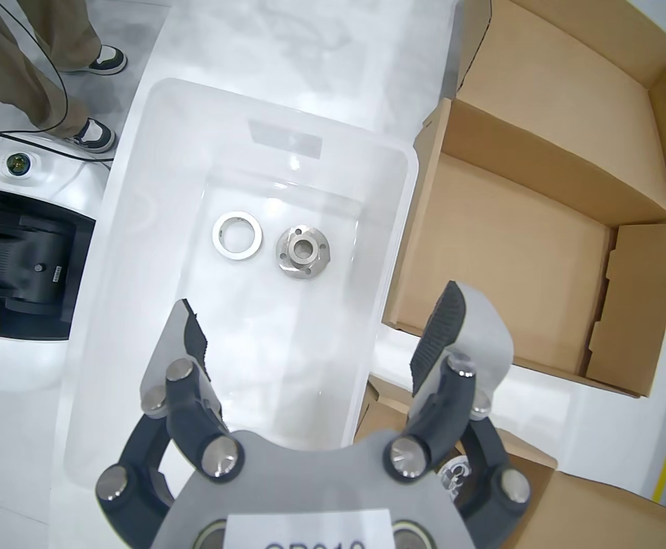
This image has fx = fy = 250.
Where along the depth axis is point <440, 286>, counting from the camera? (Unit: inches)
Maybe 11.1 inches.
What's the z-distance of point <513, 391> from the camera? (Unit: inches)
11.3 inches, roughly.
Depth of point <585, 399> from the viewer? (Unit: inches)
Depth: 11.7 inches.
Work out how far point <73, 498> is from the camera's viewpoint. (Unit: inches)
Estimated at 9.5 inches.
